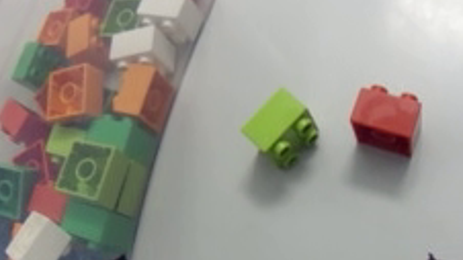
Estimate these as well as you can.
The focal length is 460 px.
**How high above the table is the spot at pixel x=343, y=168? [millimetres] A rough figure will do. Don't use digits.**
Zero millimetres

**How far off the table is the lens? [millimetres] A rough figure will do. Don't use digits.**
Two hundred forty-one millimetres

